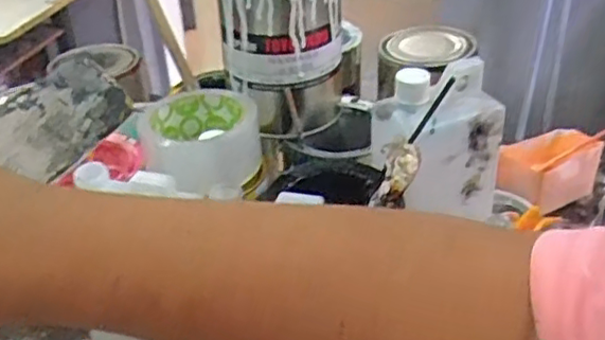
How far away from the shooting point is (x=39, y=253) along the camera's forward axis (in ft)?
0.667

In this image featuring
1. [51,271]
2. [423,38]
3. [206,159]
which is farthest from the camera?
[423,38]

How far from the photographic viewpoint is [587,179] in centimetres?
77.0

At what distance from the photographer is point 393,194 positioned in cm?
49.8

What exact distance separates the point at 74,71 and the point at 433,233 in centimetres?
18.0

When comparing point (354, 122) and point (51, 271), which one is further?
point (354, 122)

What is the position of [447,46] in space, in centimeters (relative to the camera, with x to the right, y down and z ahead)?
(16.2, -13.8, 75.4)

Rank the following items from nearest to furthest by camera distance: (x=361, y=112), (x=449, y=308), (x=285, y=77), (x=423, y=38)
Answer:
1. (x=449, y=308)
2. (x=285, y=77)
3. (x=361, y=112)
4. (x=423, y=38)

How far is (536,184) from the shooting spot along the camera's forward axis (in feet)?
2.489

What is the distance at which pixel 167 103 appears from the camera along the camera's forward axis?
567mm

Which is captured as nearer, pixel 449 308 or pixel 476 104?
pixel 449 308

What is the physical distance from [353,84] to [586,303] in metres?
0.543

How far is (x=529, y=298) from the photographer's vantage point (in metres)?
0.284

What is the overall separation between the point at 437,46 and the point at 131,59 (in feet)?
1.160

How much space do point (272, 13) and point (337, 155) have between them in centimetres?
13.8

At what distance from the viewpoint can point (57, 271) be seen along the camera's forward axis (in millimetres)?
206

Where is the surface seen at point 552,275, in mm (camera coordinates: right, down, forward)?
(104, 44, 286)

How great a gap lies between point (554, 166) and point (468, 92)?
0.268m

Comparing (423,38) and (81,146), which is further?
(423,38)

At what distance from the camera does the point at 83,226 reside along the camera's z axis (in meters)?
0.212

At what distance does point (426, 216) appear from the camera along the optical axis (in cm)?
29.7

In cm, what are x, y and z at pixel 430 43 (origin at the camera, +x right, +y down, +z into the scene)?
(14.3, -14.1, 75.3)

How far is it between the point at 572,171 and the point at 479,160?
0.806ft
